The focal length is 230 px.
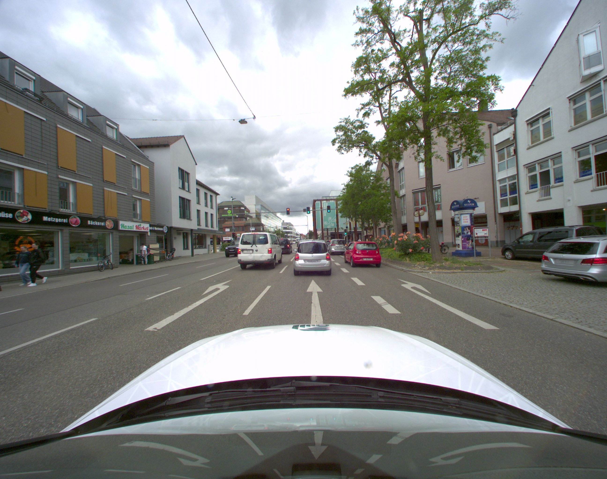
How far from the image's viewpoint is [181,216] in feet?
82.9

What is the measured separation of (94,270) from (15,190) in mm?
5517

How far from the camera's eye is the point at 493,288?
686 cm

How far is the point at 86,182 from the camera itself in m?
14.1

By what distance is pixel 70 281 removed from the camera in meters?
10.6

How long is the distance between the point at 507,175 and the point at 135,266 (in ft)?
108

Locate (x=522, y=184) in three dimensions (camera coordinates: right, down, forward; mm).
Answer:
(17442, -4317, 18429)

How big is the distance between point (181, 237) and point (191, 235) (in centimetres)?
274

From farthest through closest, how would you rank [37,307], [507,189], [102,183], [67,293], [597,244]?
1. [507,189]
2. [102,183]
3. [67,293]
4. [597,244]
5. [37,307]

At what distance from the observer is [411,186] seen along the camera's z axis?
94.0ft

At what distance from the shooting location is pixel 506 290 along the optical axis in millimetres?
6556

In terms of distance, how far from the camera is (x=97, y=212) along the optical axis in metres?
14.8

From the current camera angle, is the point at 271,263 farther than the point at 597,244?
Yes

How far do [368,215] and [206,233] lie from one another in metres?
24.7

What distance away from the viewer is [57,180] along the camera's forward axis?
491 inches

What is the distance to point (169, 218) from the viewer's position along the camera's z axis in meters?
22.9

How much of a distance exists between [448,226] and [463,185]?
14.8 feet

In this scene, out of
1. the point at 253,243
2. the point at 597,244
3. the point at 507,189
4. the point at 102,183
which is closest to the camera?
the point at 597,244

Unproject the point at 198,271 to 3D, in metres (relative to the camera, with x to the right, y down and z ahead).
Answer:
(-5.78, 1.76, 12.02)

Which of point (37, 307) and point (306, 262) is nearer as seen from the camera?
point (37, 307)

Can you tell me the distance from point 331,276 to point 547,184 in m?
21.3

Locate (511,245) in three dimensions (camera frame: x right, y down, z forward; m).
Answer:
(12.30, 0.45, 13.71)

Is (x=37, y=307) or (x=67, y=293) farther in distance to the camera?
(x=67, y=293)
